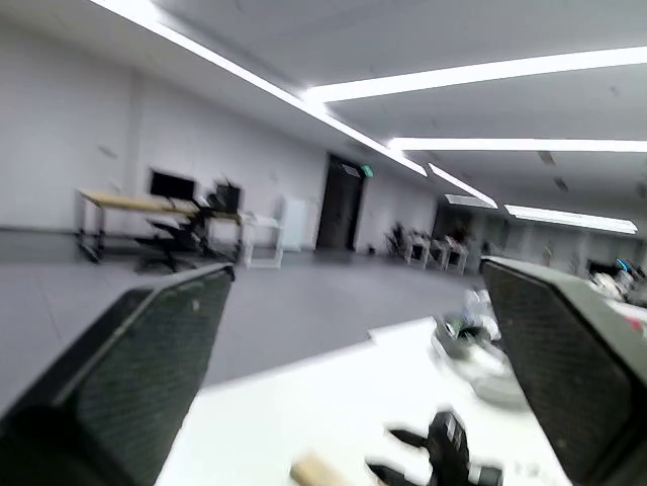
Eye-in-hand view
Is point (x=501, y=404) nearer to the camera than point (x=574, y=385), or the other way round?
point (x=574, y=385)
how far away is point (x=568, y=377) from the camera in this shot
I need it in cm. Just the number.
6
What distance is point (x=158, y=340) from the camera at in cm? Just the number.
6
